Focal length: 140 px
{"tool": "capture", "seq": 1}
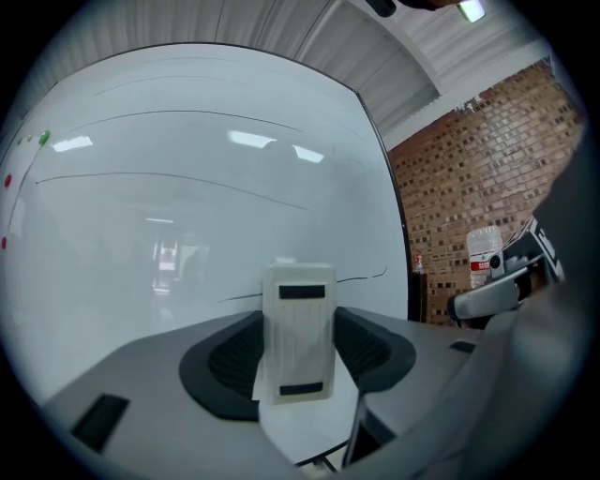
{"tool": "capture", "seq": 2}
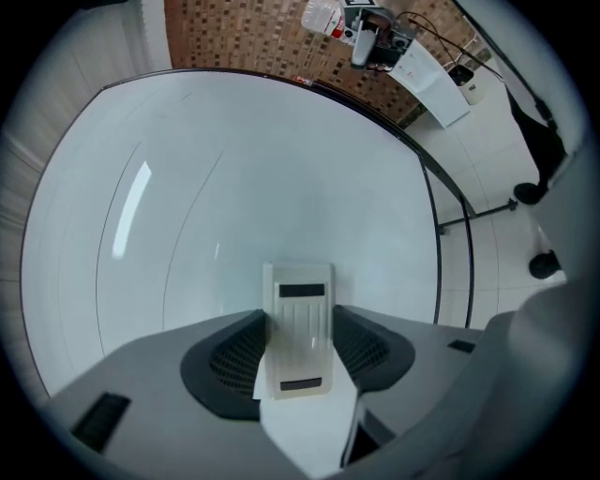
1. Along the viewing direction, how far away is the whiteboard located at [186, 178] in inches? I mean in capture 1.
4 inches
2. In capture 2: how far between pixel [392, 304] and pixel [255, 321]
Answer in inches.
7 inches
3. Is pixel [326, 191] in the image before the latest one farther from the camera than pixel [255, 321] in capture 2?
yes
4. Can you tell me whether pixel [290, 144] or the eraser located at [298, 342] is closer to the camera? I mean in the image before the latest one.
the eraser located at [298, 342]
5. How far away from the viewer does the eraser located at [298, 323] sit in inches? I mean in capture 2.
4 inches
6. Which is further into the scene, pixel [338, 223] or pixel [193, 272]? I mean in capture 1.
pixel [338, 223]
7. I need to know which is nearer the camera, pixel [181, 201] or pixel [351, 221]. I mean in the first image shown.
pixel [181, 201]
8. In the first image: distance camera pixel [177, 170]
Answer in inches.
4 inches
